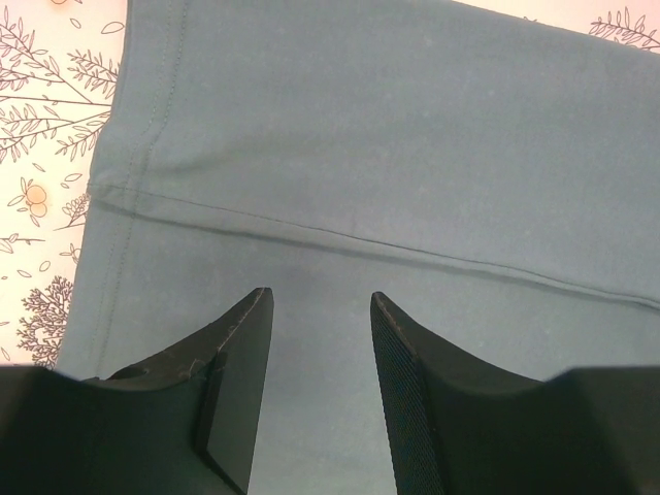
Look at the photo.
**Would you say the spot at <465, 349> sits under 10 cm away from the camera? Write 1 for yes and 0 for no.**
0

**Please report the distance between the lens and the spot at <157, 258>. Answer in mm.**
210 mm

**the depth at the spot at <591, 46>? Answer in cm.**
19.3 cm

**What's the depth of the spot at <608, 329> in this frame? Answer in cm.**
21.2 cm

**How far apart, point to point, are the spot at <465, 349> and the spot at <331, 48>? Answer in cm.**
16.7 cm

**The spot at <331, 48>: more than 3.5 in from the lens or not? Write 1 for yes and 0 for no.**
1

